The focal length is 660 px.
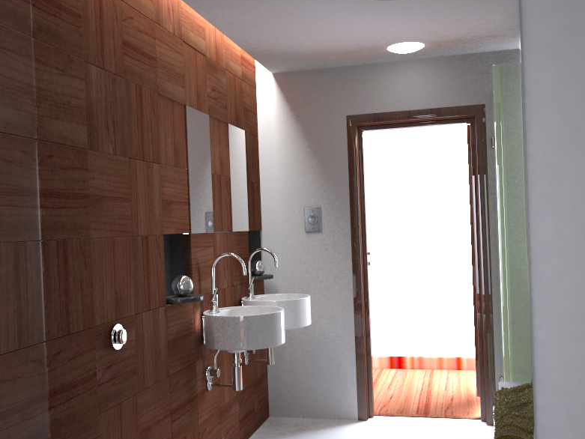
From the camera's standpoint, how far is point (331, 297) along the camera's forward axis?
1.85 m

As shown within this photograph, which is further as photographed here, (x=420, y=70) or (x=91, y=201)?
(x=91, y=201)

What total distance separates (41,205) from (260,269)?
74 cm

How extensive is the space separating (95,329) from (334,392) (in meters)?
0.76

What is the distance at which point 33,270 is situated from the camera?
202 cm

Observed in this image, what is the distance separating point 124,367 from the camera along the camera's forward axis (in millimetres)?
1996

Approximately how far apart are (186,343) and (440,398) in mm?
740

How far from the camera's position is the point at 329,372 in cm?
185

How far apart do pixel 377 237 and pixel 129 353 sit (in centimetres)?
83

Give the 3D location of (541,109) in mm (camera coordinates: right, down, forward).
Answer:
(644, -285, 1741)

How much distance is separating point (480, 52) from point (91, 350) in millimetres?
1416

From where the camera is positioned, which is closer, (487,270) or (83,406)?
(487,270)

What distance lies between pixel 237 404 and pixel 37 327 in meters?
0.67

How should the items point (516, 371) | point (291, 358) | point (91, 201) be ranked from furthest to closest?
1. point (91, 201)
2. point (291, 358)
3. point (516, 371)

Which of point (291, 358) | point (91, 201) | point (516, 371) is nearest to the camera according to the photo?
point (516, 371)

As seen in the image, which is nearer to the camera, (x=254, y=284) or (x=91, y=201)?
(x=254, y=284)

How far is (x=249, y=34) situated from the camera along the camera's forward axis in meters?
1.90

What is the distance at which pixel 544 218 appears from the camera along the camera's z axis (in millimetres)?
1737

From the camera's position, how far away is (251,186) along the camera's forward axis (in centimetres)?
190

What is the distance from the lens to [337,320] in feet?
6.05

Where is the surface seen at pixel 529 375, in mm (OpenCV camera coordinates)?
(613, 404, 1724)

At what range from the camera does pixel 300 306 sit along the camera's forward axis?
6.13 ft

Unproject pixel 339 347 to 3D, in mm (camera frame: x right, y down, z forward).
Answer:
(131, 357, 1841)
